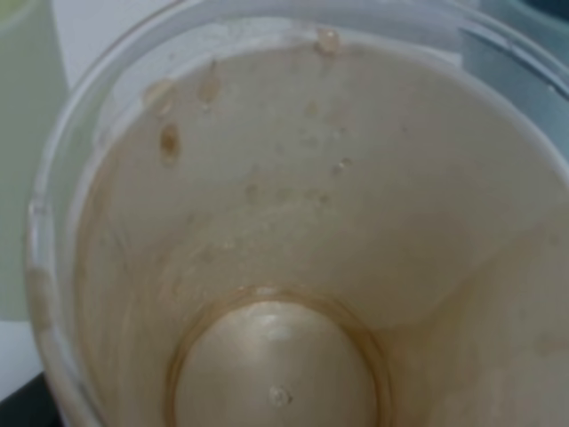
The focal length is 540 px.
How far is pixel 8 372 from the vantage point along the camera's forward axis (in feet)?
0.553

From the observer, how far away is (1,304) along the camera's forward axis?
0.180m

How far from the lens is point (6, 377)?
167 millimetres

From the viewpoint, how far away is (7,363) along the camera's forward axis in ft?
0.557
